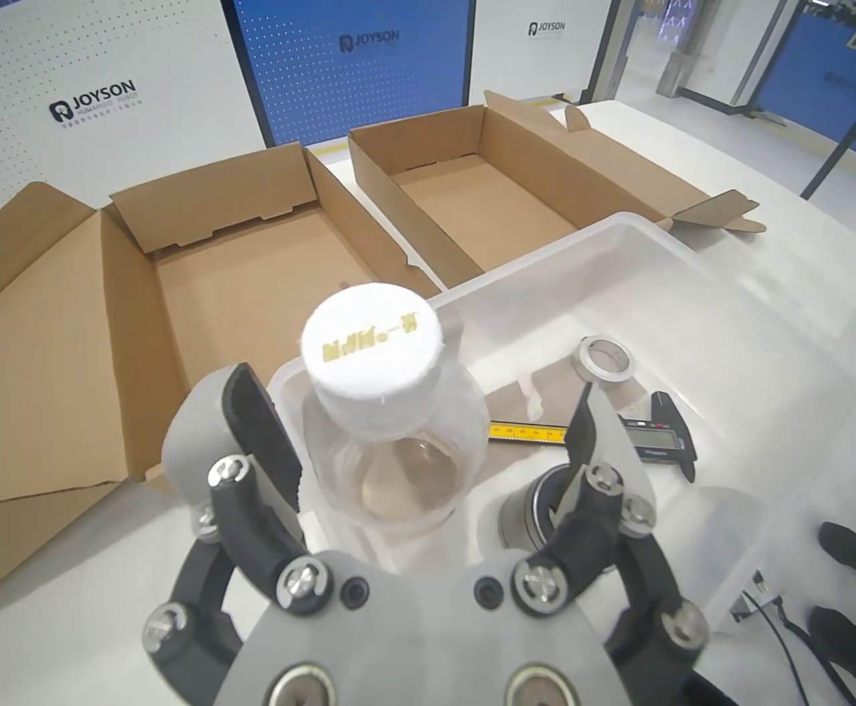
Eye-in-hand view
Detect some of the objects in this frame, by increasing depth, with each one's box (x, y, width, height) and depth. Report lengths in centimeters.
1. silver metal ring: [207, 454, 43, 34], 8.5 cm
2. silver metal ring: [498, 464, 70, 89], 17.3 cm
3. open brown cardboard box: [0, 143, 437, 433], 22.3 cm
4. silver metal ring: [572, 336, 64, 50], 27.3 cm
5. open brown cardboard box: [349, 92, 416, 195], 43.5 cm

